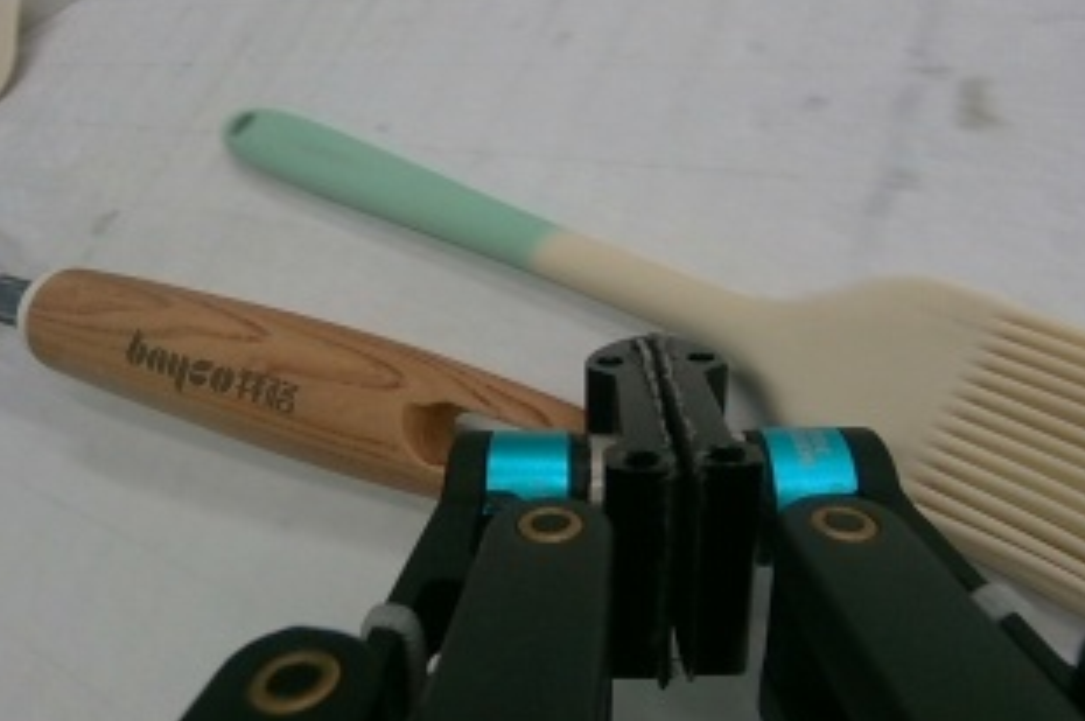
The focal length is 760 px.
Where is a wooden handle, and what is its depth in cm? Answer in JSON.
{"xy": [337, 397], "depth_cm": 11.8}
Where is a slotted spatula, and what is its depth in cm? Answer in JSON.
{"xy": [1072, 449], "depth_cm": 8.7}
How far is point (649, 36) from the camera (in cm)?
15.3
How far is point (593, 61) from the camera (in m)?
0.156
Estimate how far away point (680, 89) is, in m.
0.143
